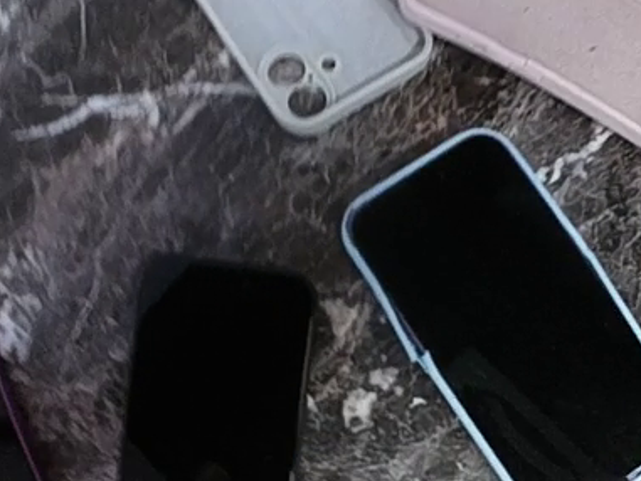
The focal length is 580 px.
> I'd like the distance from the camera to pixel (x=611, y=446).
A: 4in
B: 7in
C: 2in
B
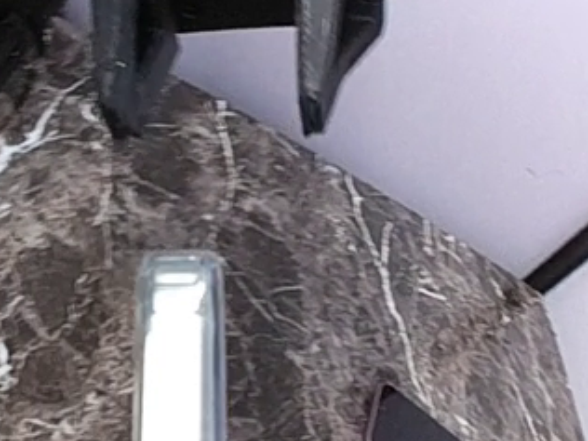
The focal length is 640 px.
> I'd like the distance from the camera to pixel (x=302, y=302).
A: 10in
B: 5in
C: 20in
C
